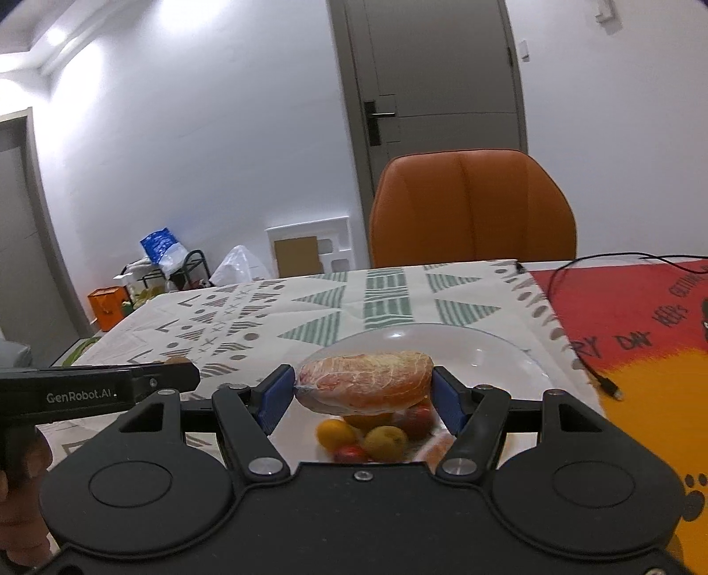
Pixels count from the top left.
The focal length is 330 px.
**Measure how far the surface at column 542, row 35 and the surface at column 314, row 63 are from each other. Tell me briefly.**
They're about 108.9 cm apart.

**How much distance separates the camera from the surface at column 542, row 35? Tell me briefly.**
The depth is 89.2 cm.

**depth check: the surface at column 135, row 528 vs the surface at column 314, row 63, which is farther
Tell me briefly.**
The surface at column 314, row 63 is further.

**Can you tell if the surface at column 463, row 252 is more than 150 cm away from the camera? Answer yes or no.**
no

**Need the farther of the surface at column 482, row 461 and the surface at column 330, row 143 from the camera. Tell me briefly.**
It's the surface at column 330, row 143.

